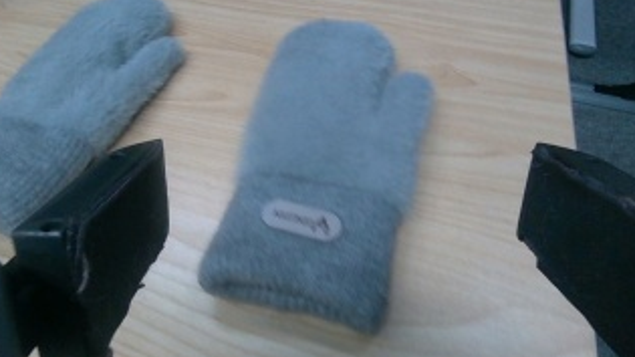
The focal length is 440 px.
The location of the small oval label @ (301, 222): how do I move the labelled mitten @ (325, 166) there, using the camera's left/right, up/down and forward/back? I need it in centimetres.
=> Left 1.3 cm; down 2.4 cm; back 2.6 cm
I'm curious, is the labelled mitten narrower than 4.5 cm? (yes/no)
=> No
